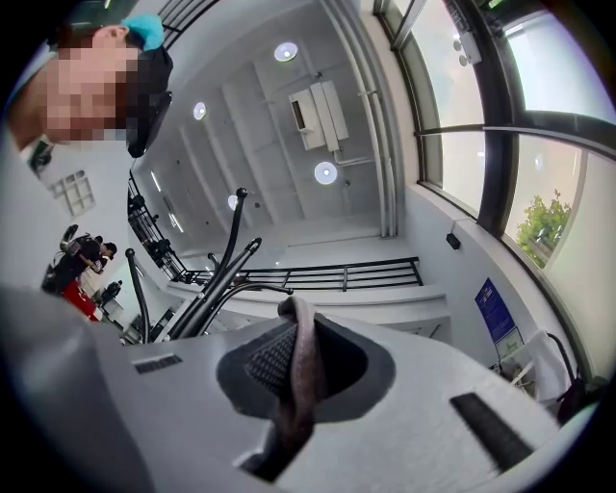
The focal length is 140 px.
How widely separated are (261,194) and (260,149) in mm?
1504

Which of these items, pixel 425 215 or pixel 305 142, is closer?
pixel 425 215

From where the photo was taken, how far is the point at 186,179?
5.048 meters

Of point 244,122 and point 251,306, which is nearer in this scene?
point 251,306

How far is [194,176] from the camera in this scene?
16.062 feet

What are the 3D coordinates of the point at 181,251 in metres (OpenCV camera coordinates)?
(-8.130, 0.638, 7.448)

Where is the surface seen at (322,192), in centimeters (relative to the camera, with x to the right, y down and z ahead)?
(38.1, -150.3, 428.0)

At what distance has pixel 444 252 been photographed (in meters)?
1.437

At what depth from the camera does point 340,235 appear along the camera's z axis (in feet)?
13.214

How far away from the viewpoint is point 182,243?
284.87 inches

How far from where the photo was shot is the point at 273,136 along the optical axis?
147.33 inches

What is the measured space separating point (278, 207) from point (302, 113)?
3.206m

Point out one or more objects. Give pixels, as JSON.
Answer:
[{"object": "fabric", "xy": [300, 371]}]

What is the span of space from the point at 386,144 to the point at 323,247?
2.804 m

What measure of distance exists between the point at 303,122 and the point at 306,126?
3.88 inches

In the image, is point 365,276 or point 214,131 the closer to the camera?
point 365,276

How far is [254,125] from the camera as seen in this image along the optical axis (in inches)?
143.05

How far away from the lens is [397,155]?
7.562 ft
